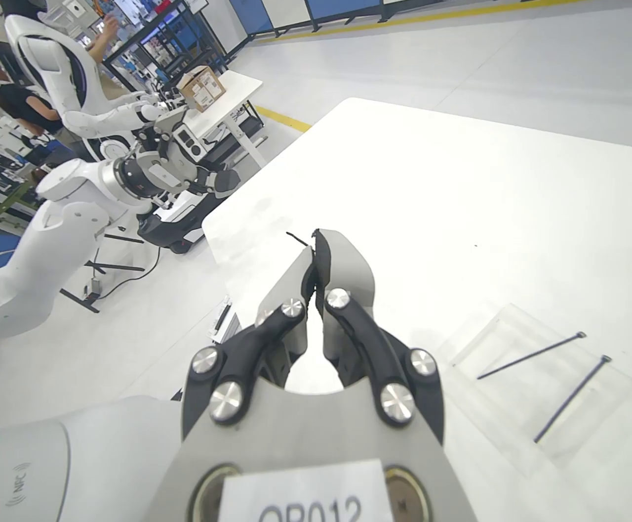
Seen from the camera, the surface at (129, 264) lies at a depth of 2.227 meters.
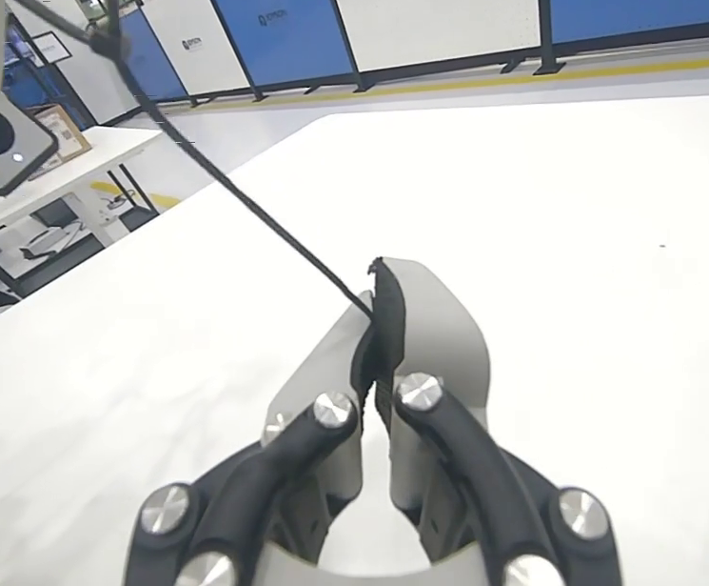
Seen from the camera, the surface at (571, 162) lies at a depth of 0.349 meters.
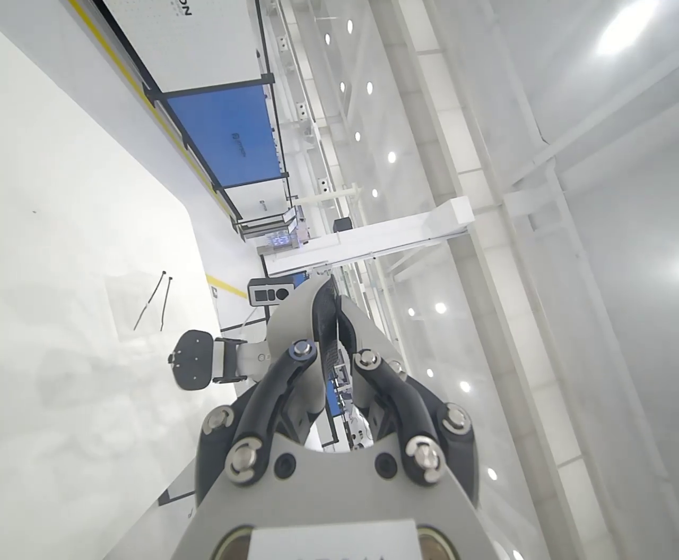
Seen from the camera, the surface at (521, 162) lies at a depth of 2.783 meters.
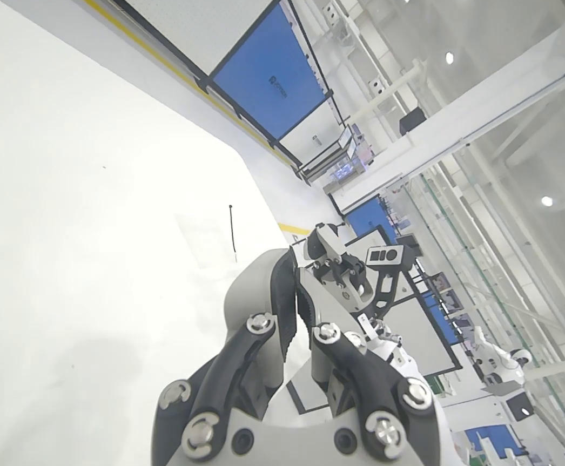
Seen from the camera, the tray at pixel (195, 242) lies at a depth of 0.381 meters.
